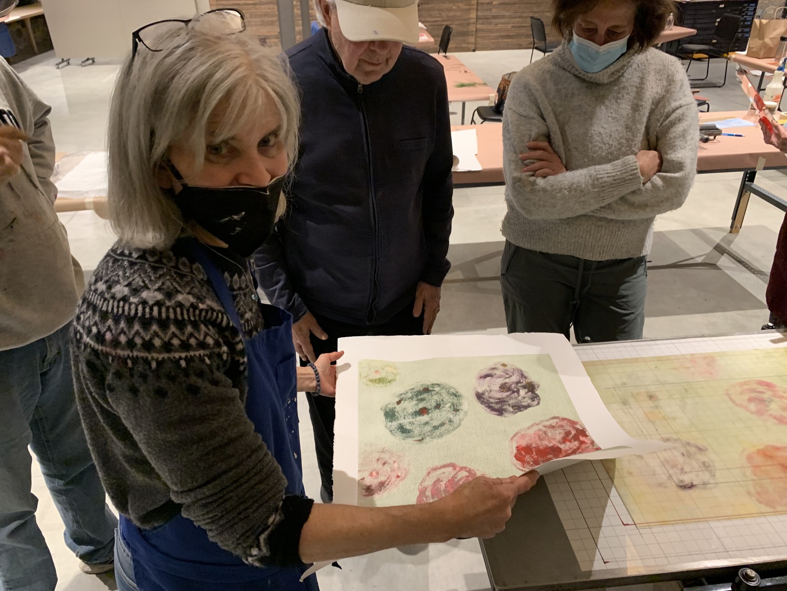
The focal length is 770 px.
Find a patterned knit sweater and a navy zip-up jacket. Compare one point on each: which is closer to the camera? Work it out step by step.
Patterned knit sweater: at (178, 401), depth ≈ 99.1 cm
Navy zip-up jacket: at (363, 190), depth ≈ 165.2 cm
Compare the depths: 99.1 < 165.2
Answer: patterned knit sweater
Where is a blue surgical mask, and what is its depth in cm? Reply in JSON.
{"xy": [596, 53], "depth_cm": 167.1}
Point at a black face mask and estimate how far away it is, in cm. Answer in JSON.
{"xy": [232, 212], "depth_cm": 109.6}
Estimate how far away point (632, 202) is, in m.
1.713
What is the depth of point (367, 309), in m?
1.787
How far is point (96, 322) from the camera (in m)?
1.001
